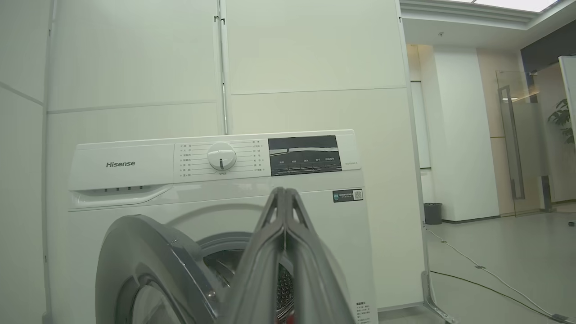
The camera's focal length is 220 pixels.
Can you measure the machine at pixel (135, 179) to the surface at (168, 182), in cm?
Somewhere around 6.2 cm.

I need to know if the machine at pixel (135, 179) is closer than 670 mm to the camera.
yes

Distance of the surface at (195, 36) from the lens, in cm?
Approximately 114.5 cm.

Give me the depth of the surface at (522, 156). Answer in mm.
It's 3320 mm away.

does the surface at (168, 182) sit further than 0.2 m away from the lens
yes

